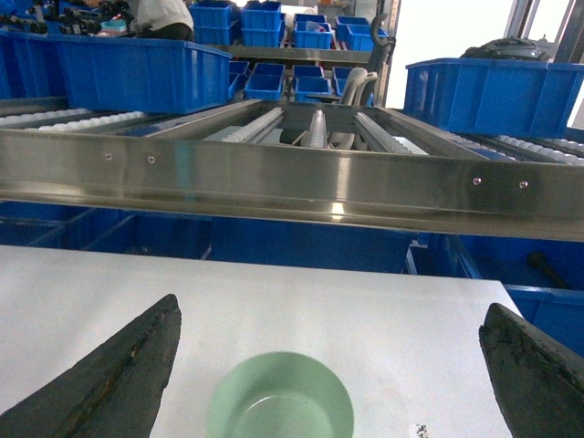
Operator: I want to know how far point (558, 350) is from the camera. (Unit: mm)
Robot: 78 mm
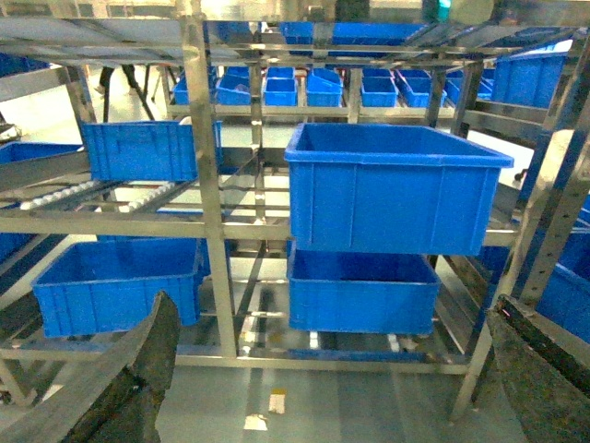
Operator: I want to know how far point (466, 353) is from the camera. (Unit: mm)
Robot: 1014 mm
